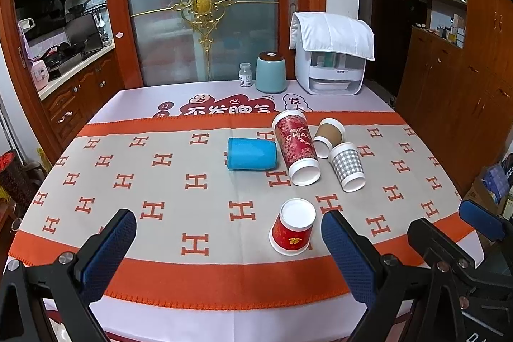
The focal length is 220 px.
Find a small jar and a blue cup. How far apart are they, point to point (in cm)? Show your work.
Small jar: at (246, 76), depth ≈ 81.4 cm
Blue cup: at (246, 154), depth ≈ 45.1 cm
Difference across the image ≈ 29.1 cm
Depth difference = 81.4 − 45.1 = 36.3 cm
Straight-line distance = √(difference across the image² + depth difference²) = √(29.1² + 36.3²) = 46.5 cm
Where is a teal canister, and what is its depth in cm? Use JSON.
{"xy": [270, 80], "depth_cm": 75.0}
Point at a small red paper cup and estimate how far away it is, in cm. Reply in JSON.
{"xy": [290, 233], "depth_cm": 29.6}
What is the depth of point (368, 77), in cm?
284.7
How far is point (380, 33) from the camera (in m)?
2.33
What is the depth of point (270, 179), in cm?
46.1
